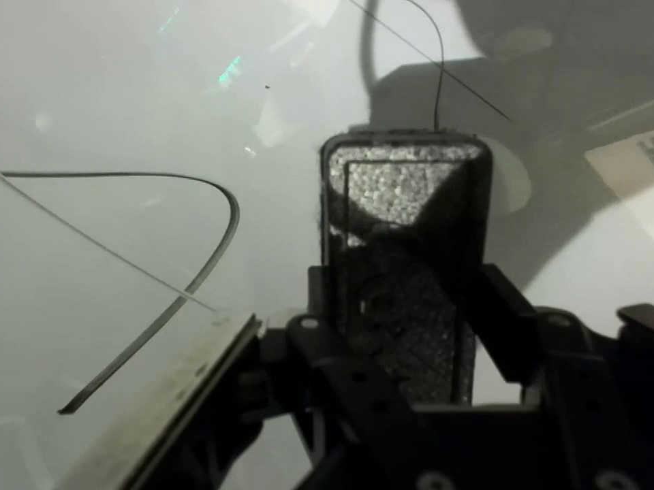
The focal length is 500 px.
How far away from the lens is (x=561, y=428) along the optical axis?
0.082 meters

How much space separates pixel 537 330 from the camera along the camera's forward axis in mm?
124

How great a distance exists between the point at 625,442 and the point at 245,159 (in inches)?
11.30

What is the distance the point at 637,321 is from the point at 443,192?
0.060 metres

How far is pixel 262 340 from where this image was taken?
122 millimetres

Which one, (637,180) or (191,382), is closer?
(191,382)

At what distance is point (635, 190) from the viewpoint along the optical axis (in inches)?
14.03

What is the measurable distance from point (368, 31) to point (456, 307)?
215 mm

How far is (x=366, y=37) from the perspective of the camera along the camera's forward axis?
311 millimetres

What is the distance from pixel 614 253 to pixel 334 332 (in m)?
0.330

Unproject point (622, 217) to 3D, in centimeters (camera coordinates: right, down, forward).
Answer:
(21.2, -2.0, 36.4)

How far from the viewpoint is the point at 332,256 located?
0.155 m

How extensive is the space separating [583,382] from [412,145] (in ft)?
0.266

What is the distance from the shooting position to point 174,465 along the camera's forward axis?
0.080 metres

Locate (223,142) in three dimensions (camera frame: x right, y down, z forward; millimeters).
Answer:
(-68, -67, 327)

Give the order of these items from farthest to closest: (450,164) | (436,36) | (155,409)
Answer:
(436,36) > (450,164) > (155,409)

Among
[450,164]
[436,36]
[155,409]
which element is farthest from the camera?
[436,36]

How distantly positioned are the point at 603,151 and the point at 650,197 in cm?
5.0

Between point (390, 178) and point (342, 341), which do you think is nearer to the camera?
point (342, 341)

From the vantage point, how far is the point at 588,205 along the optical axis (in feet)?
1.186

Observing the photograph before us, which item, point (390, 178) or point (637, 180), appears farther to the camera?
point (637, 180)

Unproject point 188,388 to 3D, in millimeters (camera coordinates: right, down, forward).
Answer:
(-27, 28, 96)

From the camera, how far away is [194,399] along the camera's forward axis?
93 millimetres
